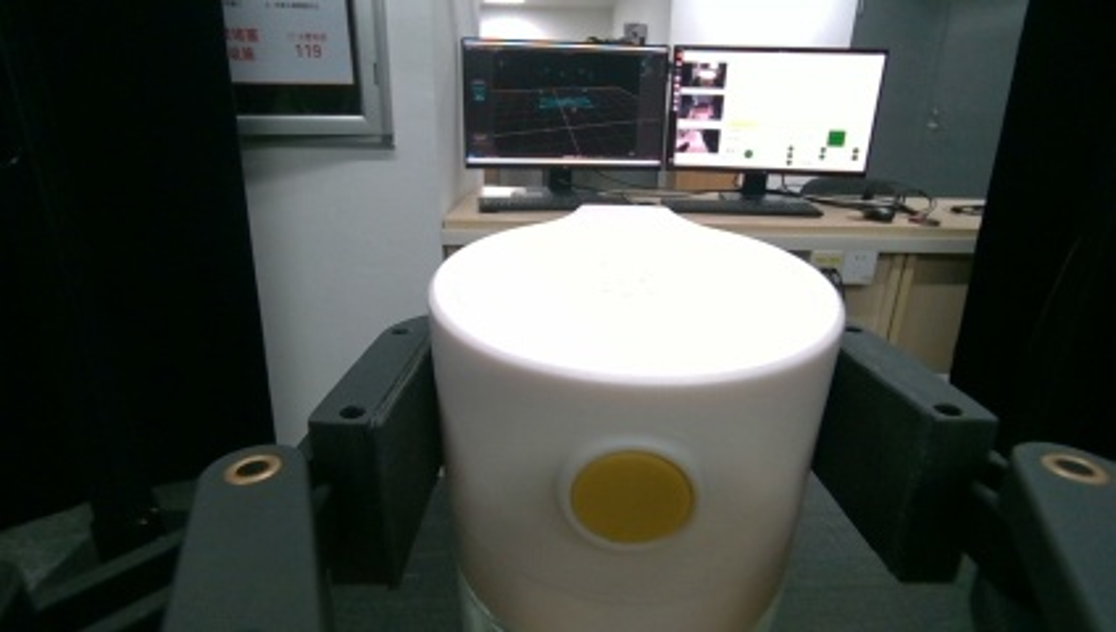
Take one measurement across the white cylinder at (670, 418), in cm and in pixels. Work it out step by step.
Actual size: about 5.0 cm
Endpoints: (443, 418), (819, 418)
Apparent size = 819 - 443 = 376 px
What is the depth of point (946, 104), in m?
2.876
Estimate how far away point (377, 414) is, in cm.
7.0
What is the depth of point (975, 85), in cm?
283.7
